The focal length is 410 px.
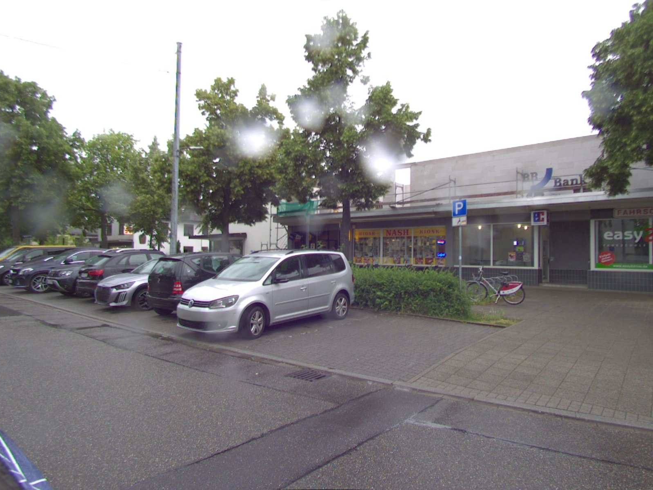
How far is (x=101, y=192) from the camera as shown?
3278 cm

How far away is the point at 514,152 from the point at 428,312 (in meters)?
12.1

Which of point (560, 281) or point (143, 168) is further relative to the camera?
point (143, 168)

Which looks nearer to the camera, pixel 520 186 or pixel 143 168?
pixel 520 186

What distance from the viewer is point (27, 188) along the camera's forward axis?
26.5m

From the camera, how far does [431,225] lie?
2171 cm

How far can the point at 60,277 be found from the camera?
1386cm

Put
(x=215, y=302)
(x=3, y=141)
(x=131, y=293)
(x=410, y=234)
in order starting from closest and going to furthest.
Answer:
(x=215, y=302) → (x=131, y=293) → (x=410, y=234) → (x=3, y=141)

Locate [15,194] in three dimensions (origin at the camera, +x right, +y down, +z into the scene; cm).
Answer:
(-1995, -311, 2618)

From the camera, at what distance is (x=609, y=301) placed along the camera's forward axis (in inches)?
505

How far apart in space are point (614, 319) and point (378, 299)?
5.42 metres

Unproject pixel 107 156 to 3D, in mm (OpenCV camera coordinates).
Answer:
(-18398, -7251, 34241)

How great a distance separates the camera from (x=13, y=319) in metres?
9.81

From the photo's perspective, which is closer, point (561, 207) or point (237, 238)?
point (561, 207)

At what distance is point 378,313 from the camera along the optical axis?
34.8 feet

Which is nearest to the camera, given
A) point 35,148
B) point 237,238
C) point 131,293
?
point 131,293

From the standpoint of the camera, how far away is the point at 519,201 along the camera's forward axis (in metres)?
17.5

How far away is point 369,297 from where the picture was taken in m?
11.0

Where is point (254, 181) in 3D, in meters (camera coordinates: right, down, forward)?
(-4.26, -3.65, 24.00)

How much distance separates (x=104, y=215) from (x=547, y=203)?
110ft

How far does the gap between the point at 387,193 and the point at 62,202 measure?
2709cm

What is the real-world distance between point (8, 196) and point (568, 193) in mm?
32464

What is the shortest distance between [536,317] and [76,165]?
30.8m
